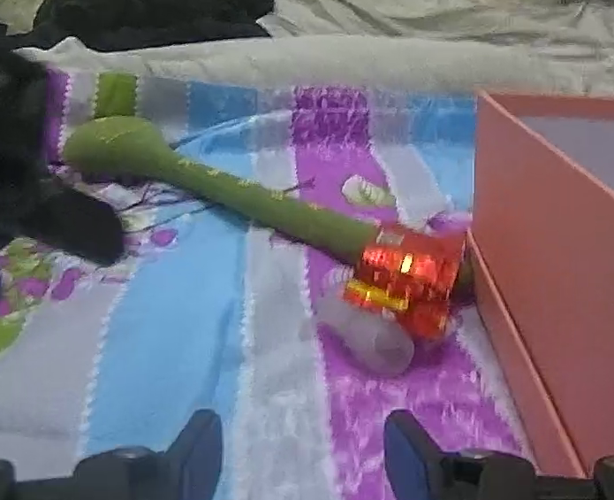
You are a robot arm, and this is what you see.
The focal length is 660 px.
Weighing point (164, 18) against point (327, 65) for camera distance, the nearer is point (327, 65).
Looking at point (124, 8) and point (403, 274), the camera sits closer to point (403, 274).
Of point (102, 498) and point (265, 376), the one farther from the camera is point (265, 376).
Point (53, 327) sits 34.6 cm from the camera.
